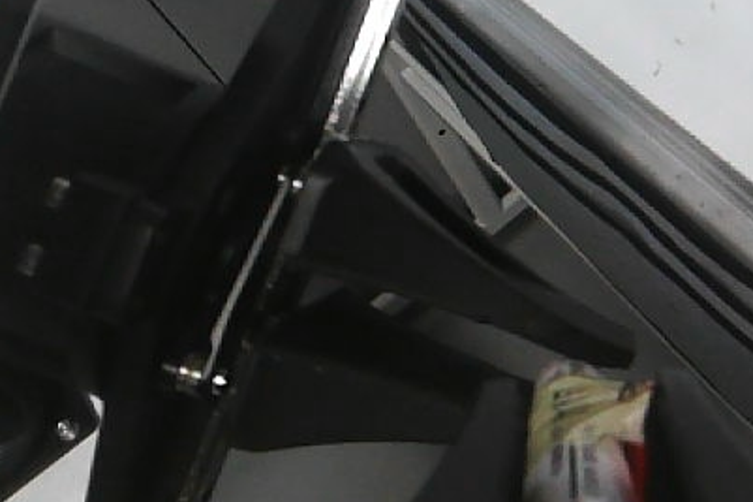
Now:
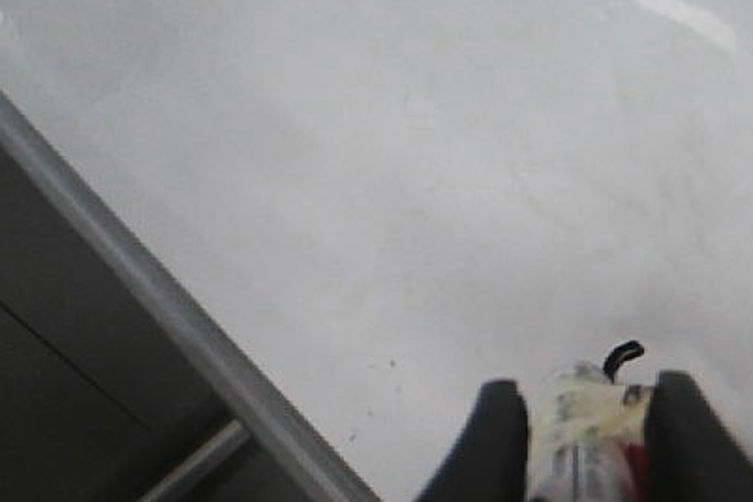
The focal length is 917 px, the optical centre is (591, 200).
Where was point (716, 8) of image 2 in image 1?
out of view
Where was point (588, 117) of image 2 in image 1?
out of view
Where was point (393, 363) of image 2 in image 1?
out of view
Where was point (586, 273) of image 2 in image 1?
out of view
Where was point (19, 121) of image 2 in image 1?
out of view
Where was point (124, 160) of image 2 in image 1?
out of view
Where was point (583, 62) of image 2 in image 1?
out of view
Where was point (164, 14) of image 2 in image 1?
out of view
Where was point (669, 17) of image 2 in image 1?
out of view
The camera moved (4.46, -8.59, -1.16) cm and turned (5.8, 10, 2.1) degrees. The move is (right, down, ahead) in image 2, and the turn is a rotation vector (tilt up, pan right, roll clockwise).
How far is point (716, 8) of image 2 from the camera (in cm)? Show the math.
Same point in image 1: out of view, so can't triangulate
Estimated depth: about 20.6 cm
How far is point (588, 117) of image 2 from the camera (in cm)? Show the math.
Same point in image 1: out of view, so can't triangulate
Estimated depth: about 22.9 cm
